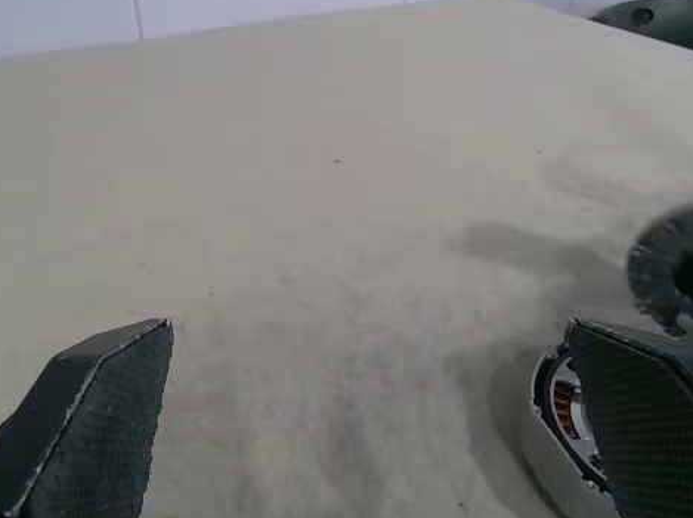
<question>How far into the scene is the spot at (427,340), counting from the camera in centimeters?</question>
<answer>around 27.3 centimetres</answer>
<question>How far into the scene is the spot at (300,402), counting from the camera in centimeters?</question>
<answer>around 23.8 centimetres</answer>
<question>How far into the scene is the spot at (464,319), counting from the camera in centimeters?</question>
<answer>around 28.6 centimetres</answer>
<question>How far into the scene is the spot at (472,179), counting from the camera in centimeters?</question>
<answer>around 41.0 centimetres</answer>
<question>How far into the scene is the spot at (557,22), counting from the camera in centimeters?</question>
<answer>around 84.2 centimetres</answer>
